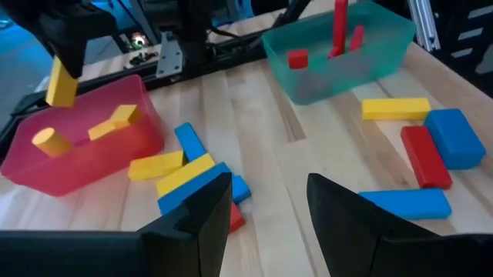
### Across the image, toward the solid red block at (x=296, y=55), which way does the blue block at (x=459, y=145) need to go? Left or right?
Left

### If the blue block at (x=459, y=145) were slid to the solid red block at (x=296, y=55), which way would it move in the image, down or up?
Up

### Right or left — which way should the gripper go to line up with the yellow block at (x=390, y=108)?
Right

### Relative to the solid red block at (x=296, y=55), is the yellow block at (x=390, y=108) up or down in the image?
Down

